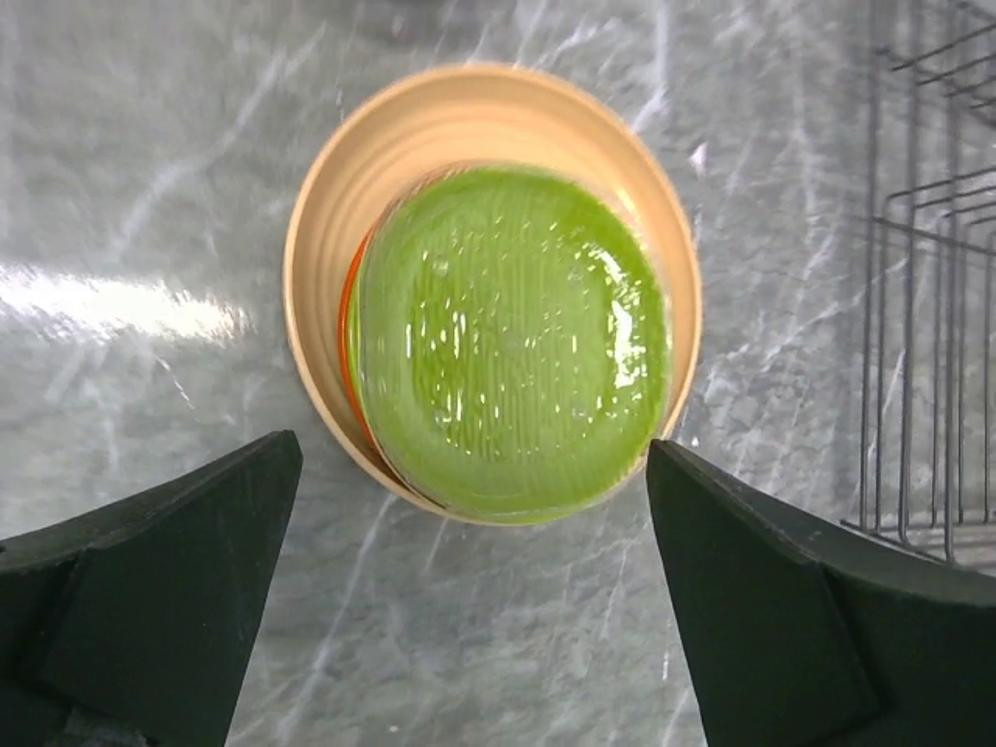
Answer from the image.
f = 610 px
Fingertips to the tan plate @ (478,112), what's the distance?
around 18.4 centimetres
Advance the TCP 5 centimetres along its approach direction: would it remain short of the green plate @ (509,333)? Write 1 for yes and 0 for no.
1
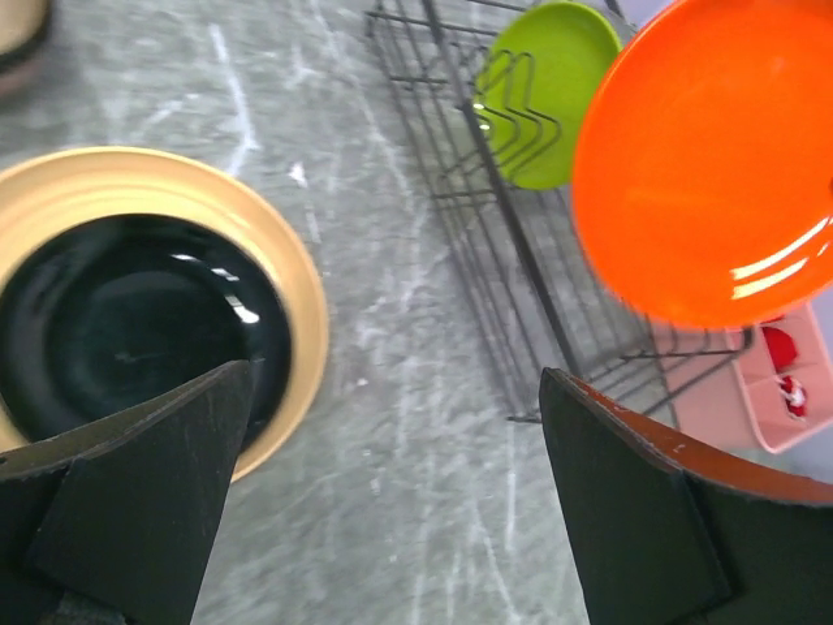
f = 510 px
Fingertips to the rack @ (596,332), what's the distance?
around 41.5 centimetres
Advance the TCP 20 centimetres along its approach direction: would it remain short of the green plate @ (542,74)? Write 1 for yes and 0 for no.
1
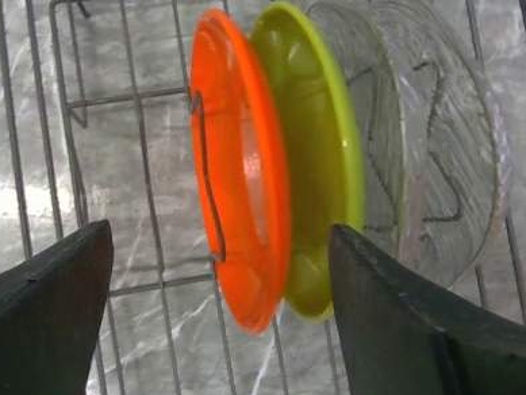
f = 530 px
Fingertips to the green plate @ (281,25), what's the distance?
around 12.8 centimetres
